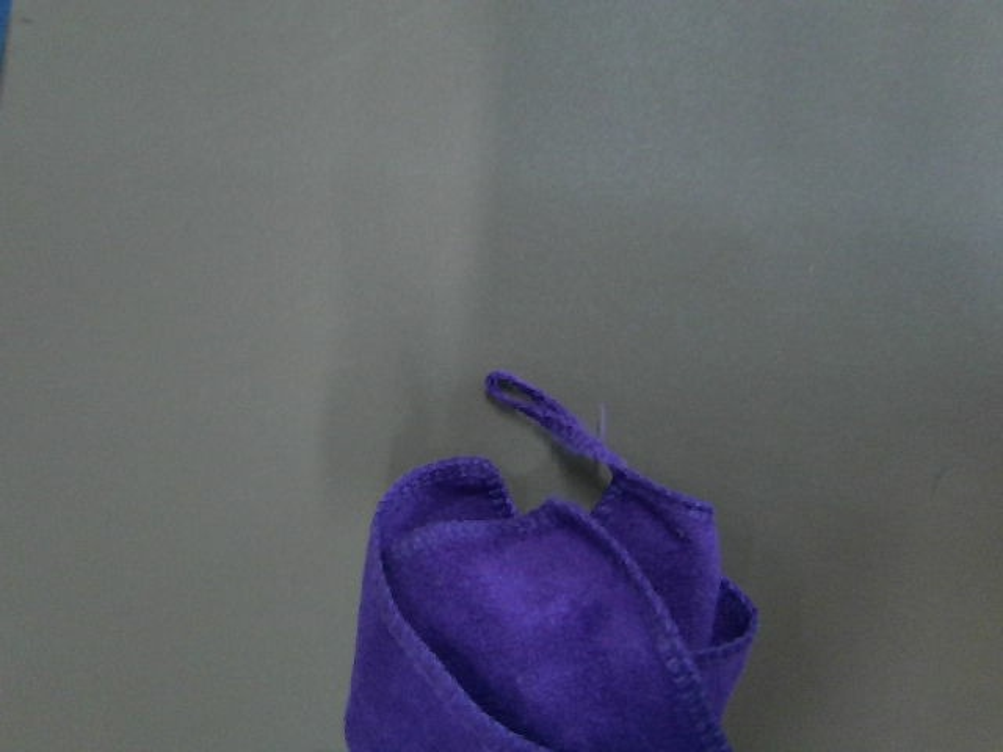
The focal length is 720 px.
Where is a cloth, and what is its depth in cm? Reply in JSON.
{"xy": [555, 627], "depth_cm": 16.8}
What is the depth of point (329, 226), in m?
0.228
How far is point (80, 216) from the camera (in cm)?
24.0
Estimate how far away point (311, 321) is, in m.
0.230
